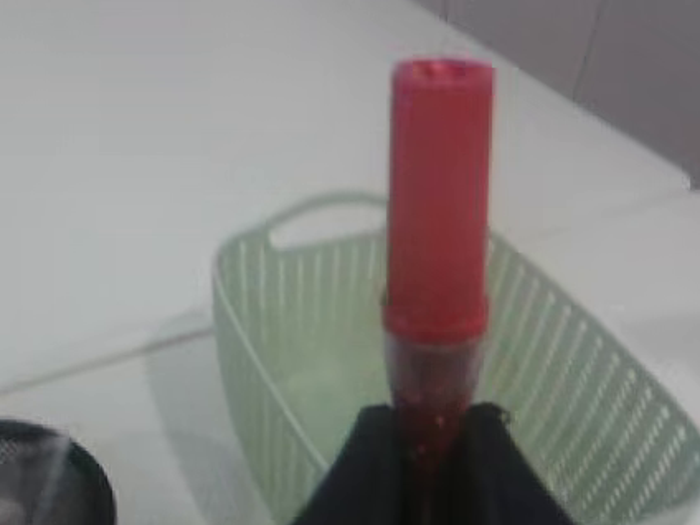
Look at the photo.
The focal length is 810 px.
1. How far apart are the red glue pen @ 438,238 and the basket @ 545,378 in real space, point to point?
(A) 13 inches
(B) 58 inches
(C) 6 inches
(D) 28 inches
(A) 13 inches
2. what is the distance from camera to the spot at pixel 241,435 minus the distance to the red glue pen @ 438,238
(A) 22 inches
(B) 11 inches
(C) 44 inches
(B) 11 inches
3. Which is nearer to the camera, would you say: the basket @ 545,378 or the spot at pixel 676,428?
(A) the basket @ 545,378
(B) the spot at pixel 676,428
(B) the spot at pixel 676,428
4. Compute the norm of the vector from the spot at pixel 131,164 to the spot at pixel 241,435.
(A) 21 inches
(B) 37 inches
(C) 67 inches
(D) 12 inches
(D) 12 inches
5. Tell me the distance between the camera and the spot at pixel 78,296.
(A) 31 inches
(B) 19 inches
(B) 19 inches
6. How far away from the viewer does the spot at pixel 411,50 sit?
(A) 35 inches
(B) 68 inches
(A) 35 inches
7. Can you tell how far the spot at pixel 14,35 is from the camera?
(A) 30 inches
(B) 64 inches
(A) 30 inches
